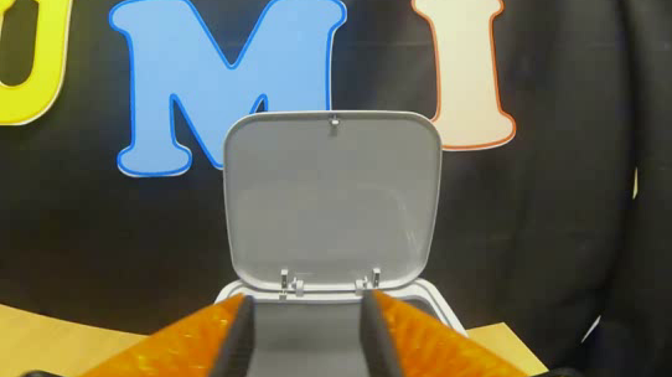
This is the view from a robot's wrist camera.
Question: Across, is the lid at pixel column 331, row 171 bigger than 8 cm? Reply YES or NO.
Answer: YES.

